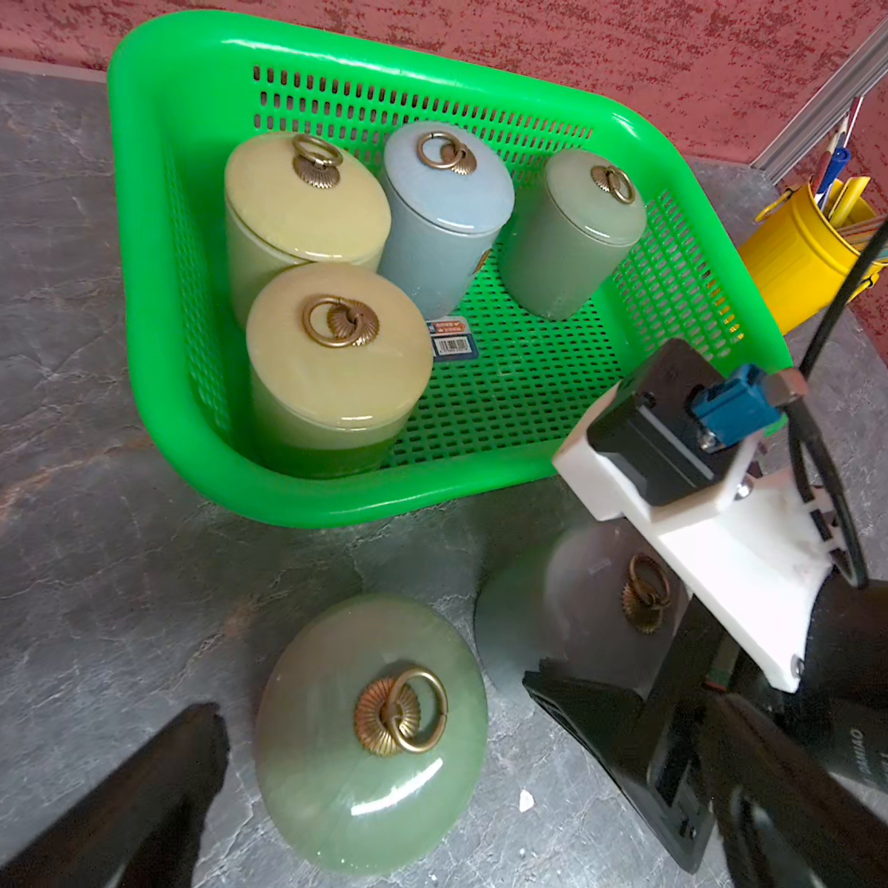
Q: What up/down adjustment of the end effector, in its own frame, centers it on the green basket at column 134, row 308? No need to be exact.
A: Up: 2 in.
Q: How distant is the green canister at column 375, row 731 from the gripper fingertips? No need to be exact.
A: About 3 in.
Q: Does the grey canister at column 573, row 607 lie closer than 2 in to the tips of the claw?
A: No.
Q: Should the hand be moved left or right to match up with the green basket?
A: Left.
Q: Quick check: fingertips to the green basket, along the approach axis, how far? No need to be exact.
A: About 5 in.
